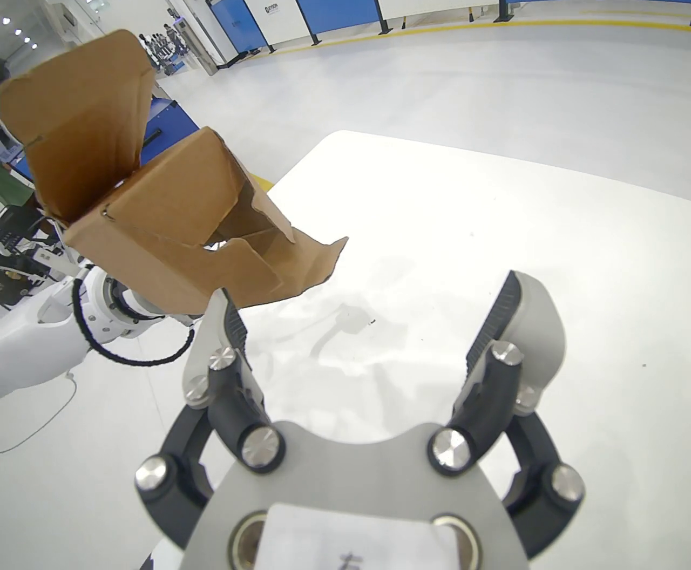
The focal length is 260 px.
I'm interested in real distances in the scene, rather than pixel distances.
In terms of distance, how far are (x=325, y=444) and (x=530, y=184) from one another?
50.9 centimetres

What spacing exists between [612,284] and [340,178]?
1.686ft

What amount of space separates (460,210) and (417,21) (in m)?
3.947

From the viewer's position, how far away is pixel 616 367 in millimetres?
268

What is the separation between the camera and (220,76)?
4844 mm

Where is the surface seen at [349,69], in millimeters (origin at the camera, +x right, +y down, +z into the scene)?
(-57, -2299, 2821)

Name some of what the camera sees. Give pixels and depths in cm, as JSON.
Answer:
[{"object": "carton", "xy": [152, 215], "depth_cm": 11.8}]

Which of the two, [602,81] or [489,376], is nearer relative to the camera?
[489,376]

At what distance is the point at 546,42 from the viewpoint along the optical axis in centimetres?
185.5

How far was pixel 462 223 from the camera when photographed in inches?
16.93

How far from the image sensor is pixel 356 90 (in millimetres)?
2451

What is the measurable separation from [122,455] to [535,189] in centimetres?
202.4

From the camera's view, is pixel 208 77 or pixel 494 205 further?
pixel 208 77

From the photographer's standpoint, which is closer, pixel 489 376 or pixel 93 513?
pixel 489 376

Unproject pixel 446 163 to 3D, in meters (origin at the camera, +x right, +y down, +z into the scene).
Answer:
(0.185, -0.223, 0.516)

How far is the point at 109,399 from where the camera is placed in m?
1.476

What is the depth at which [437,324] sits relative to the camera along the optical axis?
1.177ft

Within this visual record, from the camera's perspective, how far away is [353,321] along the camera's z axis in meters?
0.402
